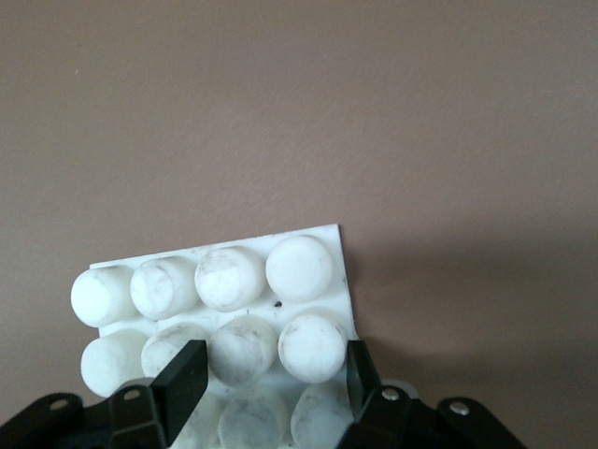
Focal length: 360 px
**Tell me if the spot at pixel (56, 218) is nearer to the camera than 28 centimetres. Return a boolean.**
True

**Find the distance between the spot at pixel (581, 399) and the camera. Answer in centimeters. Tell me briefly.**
Close to 14.1 centimetres.

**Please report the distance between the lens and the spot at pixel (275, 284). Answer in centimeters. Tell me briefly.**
Roughly 14.6 centimetres.

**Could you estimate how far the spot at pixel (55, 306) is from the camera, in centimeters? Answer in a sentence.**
The camera is 19.8 centimetres from the spot at pixel (55, 306).

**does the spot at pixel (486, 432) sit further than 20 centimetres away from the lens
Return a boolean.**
False

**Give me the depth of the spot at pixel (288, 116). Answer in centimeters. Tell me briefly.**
Around 17.0 centimetres.

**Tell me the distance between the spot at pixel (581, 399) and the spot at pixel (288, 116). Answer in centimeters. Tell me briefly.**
About 16.9 centimetres.

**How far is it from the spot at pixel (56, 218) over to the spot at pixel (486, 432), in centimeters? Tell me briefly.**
Around 22.0 centimetres.

